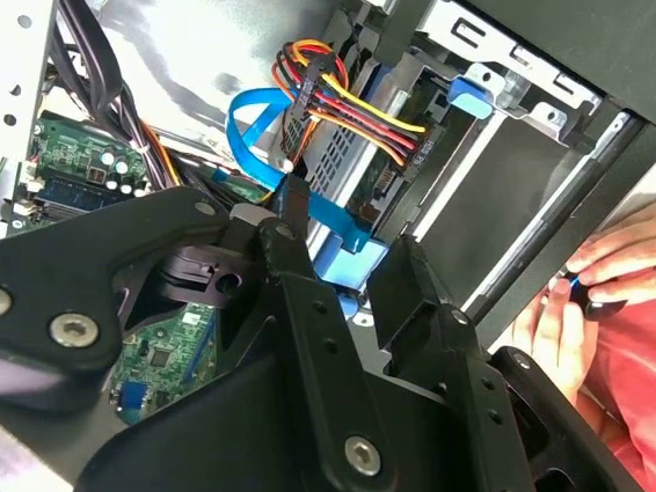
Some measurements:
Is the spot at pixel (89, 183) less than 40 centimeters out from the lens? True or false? True
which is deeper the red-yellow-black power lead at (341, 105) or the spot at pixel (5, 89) red-yellow-black power lead at (341, 105)
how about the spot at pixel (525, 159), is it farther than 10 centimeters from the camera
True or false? True
